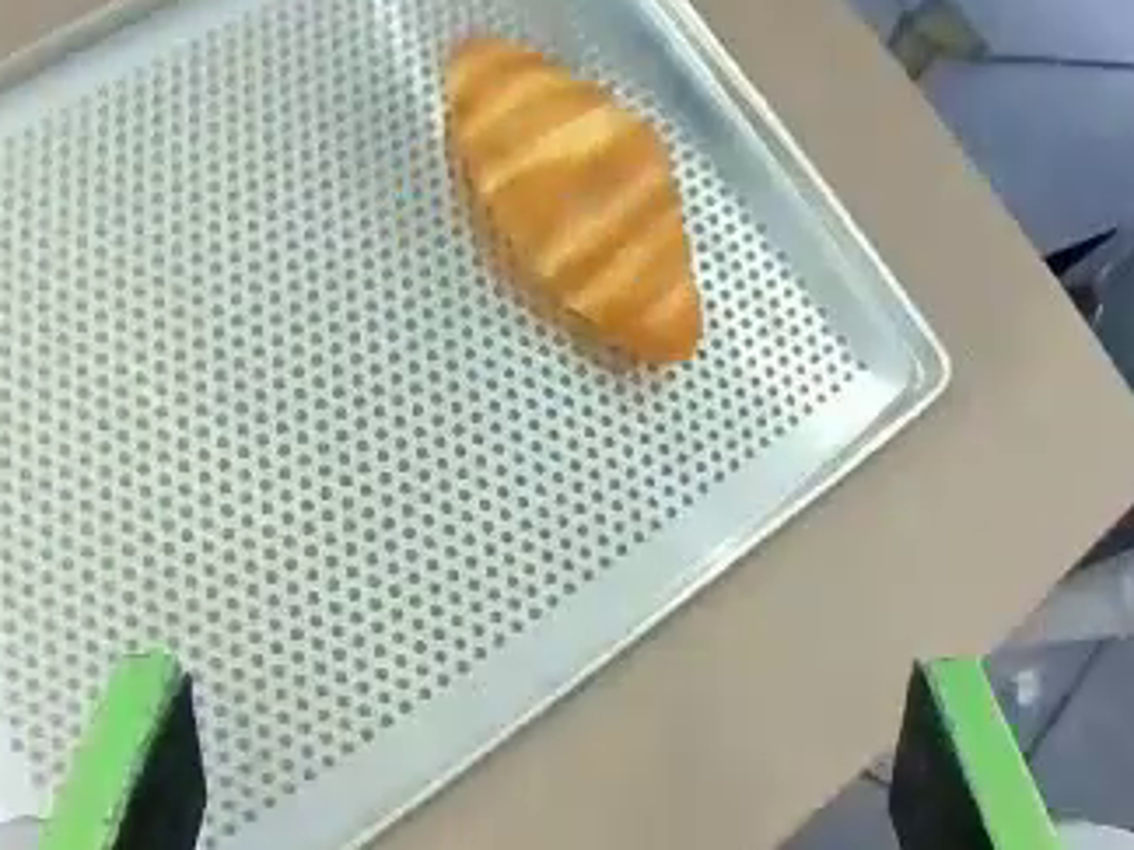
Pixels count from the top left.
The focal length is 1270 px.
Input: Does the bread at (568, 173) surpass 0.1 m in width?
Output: no
